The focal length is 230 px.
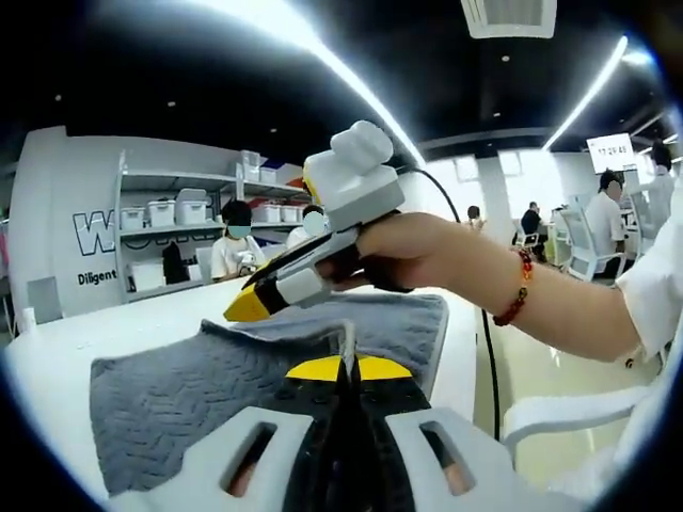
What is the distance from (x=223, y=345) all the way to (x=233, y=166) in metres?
3.092

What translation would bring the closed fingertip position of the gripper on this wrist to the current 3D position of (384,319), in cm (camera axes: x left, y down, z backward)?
(-6.1, 4.4, -19.8)

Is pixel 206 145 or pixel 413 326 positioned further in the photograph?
pixel 206 145

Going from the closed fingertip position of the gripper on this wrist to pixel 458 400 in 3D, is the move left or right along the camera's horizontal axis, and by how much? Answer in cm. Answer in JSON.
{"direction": "right", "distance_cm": 8.8}

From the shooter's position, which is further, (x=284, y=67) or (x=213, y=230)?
(x=213, y=230)

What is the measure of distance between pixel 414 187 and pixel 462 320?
556.3cm

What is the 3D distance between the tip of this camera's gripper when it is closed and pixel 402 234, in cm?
8.9

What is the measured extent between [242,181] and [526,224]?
5096 mm

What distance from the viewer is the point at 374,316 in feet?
1.125

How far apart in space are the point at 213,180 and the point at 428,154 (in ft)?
15.822

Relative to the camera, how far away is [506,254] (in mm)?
152

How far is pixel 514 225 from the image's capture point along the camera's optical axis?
418.8 cm

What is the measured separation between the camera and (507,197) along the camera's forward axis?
14.197 feet

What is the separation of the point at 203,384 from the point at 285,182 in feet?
14.383

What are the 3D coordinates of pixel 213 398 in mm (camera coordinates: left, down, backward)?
(113, 123, -141)

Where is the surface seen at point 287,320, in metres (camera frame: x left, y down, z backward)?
(0.100, 0.113, -0.372)

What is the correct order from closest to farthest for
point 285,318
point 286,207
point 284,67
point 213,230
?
1. point 285,318
2. point 284,67
3. point 213,230
4. point 286,207

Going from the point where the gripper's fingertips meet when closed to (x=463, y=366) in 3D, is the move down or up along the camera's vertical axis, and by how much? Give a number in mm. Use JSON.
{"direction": "down", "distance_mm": 54}

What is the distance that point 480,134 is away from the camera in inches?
152.34

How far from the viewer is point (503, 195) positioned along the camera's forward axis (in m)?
4.373

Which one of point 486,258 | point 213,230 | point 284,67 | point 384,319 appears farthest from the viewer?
point 213,230

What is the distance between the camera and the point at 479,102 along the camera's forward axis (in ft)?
8.572

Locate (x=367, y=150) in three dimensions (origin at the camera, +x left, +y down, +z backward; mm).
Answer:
(-16, -74, -147)

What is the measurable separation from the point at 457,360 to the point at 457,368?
0.016 metres

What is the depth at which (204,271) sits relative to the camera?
1576mm

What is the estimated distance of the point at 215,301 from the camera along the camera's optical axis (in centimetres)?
61.8

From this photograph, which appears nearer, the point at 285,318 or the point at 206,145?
the point at 285,318
